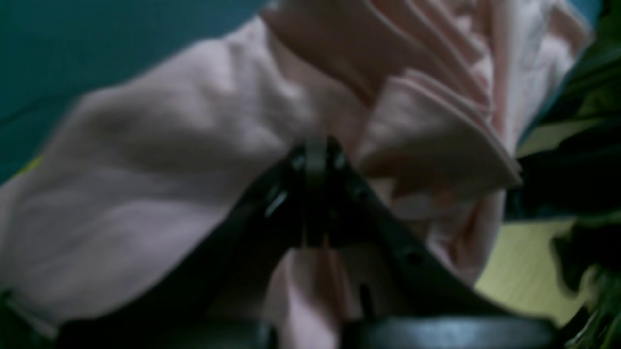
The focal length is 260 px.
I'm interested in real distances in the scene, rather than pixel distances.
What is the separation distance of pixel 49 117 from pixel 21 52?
0.119ft

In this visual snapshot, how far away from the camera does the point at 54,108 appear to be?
0.129m

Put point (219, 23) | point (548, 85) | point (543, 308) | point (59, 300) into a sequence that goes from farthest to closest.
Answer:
point (543, 308) → point (548, 85) → point (219, 23) → point (59, 300)

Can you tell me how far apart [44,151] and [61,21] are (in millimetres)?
73

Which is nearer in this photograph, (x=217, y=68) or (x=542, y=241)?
(x=217, y=68)

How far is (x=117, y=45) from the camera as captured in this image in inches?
5.53

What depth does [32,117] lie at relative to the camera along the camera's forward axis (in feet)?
0.414

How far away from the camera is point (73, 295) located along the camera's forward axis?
0.367ft

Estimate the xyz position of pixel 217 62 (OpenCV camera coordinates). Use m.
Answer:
(-0.050, -0.058, 0.133)

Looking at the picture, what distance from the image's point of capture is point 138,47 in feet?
0.471

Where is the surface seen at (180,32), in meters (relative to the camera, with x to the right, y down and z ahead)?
(-0.078, -0.083, 0.151)

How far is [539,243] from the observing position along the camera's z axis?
1.317m

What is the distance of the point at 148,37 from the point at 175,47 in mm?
14

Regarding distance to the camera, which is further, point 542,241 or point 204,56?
point 542,241

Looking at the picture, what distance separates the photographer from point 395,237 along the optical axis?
6.8 centimetres

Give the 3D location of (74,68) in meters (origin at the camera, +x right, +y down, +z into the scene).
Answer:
(-0.124, -0.056, 0.134)

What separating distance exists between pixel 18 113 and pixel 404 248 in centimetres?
18.3

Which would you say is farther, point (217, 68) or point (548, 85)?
point (548, 85)

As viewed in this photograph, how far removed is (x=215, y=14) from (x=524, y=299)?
1.670m

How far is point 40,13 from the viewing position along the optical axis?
132mm

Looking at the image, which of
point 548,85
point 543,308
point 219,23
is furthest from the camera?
point 543,308

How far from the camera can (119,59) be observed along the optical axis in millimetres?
140

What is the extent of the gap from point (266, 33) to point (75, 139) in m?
0.104
